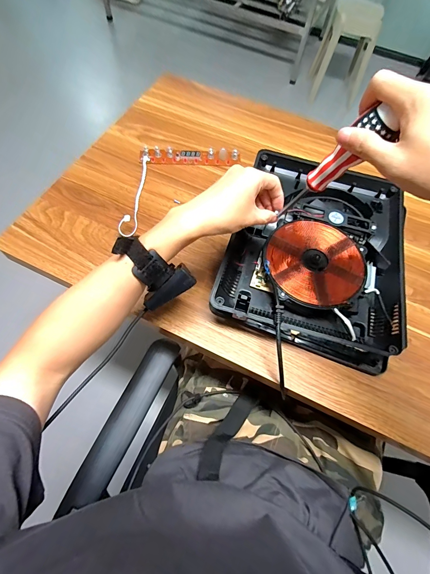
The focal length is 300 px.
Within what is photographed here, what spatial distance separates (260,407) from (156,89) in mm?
761

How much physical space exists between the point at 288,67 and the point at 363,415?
7.890 ft

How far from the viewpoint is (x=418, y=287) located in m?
0.519

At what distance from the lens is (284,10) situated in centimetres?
193.0

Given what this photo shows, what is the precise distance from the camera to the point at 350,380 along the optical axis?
0.438m

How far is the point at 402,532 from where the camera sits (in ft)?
1.540

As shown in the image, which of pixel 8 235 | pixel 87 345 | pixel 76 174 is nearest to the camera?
pixel 87 345

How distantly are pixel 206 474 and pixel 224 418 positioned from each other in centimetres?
9.9

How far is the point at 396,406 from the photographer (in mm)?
427

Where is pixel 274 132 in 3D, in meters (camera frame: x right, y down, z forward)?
(0.136, -0.356, 0.696)

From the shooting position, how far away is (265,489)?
16.76 inches

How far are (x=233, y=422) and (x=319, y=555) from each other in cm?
20.5

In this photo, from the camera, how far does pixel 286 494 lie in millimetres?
423

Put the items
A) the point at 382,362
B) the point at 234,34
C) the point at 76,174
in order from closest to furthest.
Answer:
the point at 382,362 → the point at 76,174 → the point at 234,34

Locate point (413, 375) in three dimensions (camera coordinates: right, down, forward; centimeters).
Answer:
(29.5, 13.2, 44.8)

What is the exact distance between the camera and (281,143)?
68.2 centimetres

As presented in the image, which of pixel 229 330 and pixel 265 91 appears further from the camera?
pixel 265 91

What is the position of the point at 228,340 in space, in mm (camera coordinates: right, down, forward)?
(20, 81, 456)

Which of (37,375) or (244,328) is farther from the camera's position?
(244,328)

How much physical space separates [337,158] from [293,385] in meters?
0.297

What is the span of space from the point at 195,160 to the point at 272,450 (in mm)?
559

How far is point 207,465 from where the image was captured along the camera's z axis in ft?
1.504
